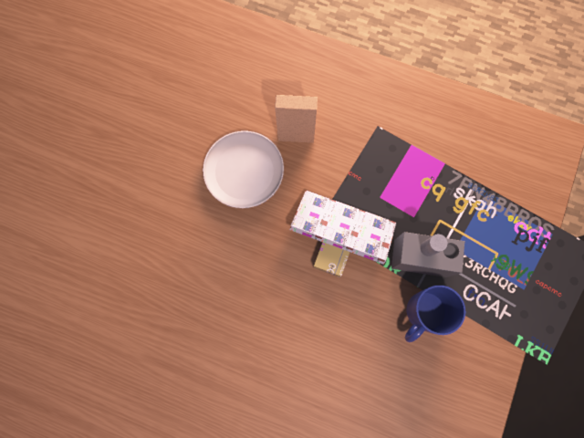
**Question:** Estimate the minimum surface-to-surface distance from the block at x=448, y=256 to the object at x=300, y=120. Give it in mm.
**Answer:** 221

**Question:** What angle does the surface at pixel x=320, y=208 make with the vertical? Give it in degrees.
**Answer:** 67

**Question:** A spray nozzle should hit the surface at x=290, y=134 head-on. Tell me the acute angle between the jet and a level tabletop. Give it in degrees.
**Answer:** 0

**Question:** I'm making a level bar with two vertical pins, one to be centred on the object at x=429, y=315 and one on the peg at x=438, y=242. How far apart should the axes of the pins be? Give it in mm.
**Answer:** 93

